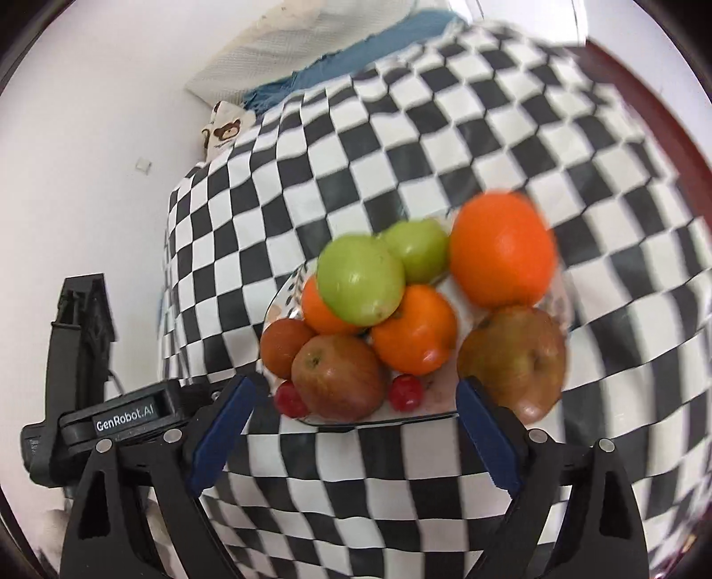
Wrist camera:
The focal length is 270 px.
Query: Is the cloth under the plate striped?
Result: No, it's checkered
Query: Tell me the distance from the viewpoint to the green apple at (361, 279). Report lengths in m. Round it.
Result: Approximately 0.16 m
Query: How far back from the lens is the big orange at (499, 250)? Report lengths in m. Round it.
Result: Approximately 0.14 m
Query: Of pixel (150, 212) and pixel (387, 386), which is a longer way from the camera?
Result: Pixel (150, 212)
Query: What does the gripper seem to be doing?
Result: Picking up or placing fruit
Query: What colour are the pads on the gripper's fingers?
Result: The pads on the gripper's fingers are dark blue.
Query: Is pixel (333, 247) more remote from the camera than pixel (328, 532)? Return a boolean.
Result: False
